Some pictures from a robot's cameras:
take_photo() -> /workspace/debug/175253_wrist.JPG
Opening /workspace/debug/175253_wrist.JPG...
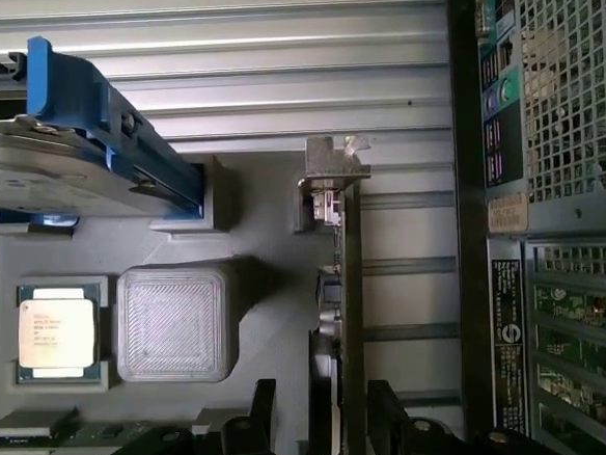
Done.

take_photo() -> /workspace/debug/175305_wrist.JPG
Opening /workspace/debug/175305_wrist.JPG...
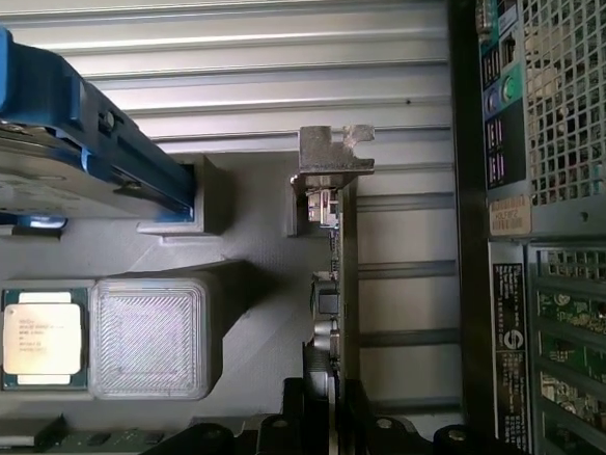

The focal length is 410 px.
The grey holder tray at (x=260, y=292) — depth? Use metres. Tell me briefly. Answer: Depth: 0.231 m.
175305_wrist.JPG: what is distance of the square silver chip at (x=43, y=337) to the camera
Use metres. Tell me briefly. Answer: I'd estimate 0.211 m.
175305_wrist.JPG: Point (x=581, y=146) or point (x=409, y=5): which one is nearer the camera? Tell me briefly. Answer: point (x=581, y=146)
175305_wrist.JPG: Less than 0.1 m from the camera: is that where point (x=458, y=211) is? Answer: No
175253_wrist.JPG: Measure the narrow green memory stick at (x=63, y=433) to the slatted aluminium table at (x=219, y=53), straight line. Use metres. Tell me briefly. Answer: Approximately 0.237 m.
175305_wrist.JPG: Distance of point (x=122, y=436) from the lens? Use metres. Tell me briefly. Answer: I'd estimate 0.216 m.
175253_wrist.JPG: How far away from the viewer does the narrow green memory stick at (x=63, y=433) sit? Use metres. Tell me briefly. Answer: I'd say 0.214 m.
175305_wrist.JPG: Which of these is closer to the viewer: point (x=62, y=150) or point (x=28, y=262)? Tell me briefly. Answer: Point (x=62, y=150) is closer to the camera.
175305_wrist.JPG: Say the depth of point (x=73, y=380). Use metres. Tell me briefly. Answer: Approximately 0.213 m.
